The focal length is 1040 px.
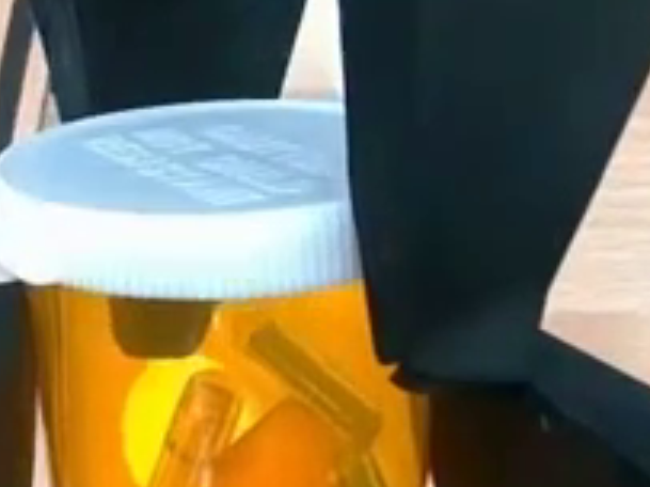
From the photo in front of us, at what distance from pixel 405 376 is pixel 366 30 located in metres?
0.029

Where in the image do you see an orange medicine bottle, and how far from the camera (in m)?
(212,459), 0.088 m

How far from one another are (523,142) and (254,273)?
23 millimetres

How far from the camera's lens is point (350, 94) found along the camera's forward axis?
3.30 inches

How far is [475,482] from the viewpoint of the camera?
9.6 cm

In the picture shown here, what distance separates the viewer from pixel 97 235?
8.4 cm

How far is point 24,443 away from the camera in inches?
3.65

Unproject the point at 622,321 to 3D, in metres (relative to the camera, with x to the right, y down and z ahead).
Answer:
(0.083, 0.021, 0.320)

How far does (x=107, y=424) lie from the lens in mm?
89

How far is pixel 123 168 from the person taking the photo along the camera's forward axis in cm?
9.4

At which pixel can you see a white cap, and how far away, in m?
(174, 190), 0.089 m

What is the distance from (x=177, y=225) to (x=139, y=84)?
0.163 ft

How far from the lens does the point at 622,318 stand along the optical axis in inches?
12.60

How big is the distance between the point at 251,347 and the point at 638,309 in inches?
9.91

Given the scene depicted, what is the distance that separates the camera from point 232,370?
0.283ft

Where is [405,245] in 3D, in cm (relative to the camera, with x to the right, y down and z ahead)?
(0.6, 0.0, 8.3)
